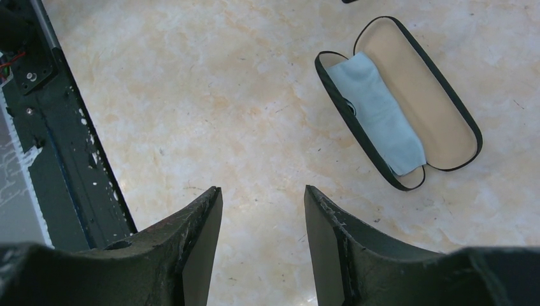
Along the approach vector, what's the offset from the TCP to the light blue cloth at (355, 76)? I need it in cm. 17.1
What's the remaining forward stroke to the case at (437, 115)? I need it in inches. 4.7
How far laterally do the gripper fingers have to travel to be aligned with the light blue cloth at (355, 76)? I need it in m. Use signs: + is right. +0.094
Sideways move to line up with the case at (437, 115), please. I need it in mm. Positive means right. +167
